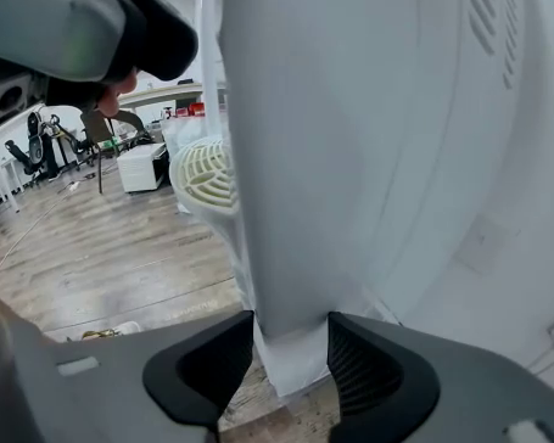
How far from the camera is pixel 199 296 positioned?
1.706 ft

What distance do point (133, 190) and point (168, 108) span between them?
2854mm

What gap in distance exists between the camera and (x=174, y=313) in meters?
0.47

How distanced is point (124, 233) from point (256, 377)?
0.90 metres

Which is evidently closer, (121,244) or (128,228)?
(121,244)

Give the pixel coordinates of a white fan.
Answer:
(202, 169)

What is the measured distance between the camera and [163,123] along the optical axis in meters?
0.94

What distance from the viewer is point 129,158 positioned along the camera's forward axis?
1002 mm

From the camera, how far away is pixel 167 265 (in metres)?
0.62

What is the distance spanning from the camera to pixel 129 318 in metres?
0.44

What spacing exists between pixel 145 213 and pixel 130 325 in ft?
2.28

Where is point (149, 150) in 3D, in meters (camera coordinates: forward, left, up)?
(1.145, 0.922, 0.510)

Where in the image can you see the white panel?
[300, 139]

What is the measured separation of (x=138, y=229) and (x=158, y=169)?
23.29 inches

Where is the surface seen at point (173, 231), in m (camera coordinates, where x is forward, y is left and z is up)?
(0.789, 0.474, -0.046)

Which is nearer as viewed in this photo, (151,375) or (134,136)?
(151,375)

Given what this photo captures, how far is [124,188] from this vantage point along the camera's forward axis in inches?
42.65

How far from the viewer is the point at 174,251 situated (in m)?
0.69

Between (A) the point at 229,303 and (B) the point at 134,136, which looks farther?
(B) the point at 134,136
